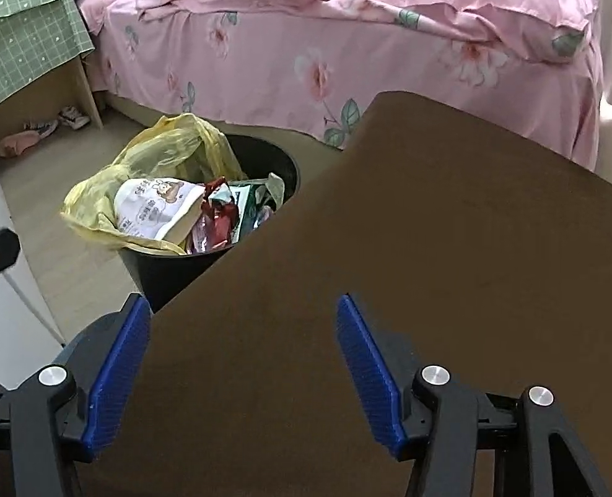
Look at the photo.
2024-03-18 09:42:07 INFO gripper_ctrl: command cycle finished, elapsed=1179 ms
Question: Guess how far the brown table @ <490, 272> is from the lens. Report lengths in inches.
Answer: 10.9 in

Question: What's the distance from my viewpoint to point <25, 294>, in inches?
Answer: 26.1 in

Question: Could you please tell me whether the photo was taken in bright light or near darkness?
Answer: In fairly bright light

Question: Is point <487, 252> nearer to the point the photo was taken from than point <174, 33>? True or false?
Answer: true

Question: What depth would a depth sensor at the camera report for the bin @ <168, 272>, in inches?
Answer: 12.5 in

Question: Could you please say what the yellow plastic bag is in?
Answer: A black bin

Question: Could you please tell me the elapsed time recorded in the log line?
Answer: The recorded elapsed time is 1179 ms.

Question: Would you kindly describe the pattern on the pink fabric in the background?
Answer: Flowers with green leaves

